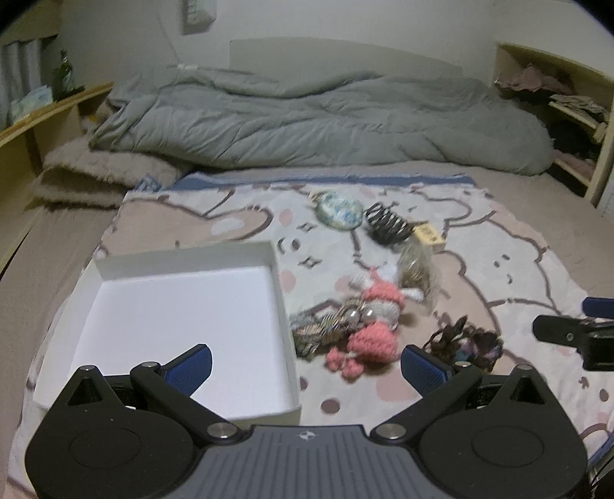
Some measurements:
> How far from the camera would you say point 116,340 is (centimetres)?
32.9 cm
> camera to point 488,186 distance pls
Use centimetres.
73.6 cm
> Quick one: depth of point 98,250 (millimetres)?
425 mm
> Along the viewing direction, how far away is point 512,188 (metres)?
0.753 m
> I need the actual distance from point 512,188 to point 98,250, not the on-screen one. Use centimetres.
115.4 cm
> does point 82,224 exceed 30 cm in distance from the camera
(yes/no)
yes
